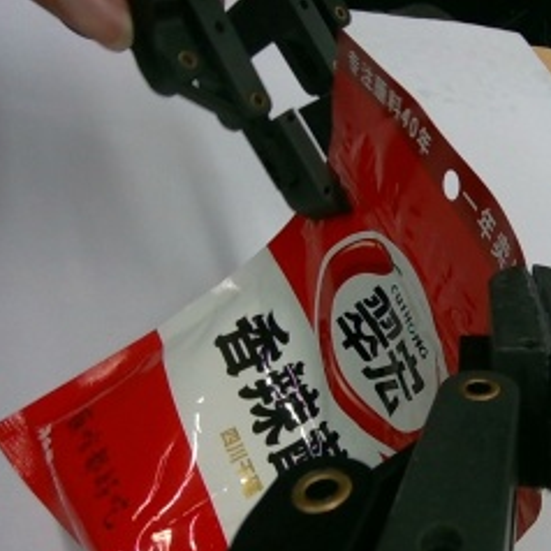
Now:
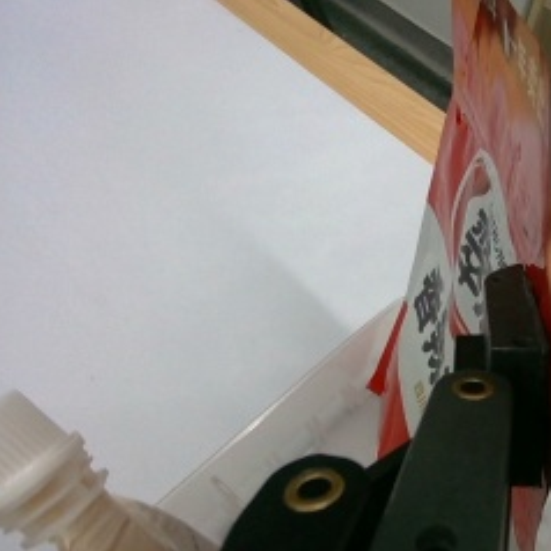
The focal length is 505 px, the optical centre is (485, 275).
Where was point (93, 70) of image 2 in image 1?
[541, 213]
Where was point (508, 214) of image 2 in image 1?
moved
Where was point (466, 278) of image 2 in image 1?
moved
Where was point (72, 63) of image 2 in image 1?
[525, 201]
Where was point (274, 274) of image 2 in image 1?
out of view
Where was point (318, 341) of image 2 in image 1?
out of view
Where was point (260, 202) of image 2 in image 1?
out of view
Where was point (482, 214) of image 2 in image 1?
moved
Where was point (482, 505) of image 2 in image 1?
on the gripper
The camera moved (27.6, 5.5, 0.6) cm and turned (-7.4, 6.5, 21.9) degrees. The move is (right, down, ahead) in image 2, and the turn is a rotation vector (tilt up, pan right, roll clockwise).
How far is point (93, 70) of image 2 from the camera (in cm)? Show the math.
In image 1: (541, 213)
Lens distortion: small
Without the rotation = (541, 213) rotated by (7.4, -6.5, -21.9) degrees = (445, 141)
Shift in x = 445 - 93 = 352 px
Pixels from centre = 445 - 485 = -40 px
Depth = (focal length · move right - pixels from centre · move ahead) / shift = (505 · 27.6 - (-40) · 0.6) / 352 = (13938 - (-24)) / 352 = 13962 / 352 = 39.7 cm
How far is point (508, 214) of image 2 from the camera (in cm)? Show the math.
In image 1: it moved, so can't triangulate
Depth ≈ 11.0 cm
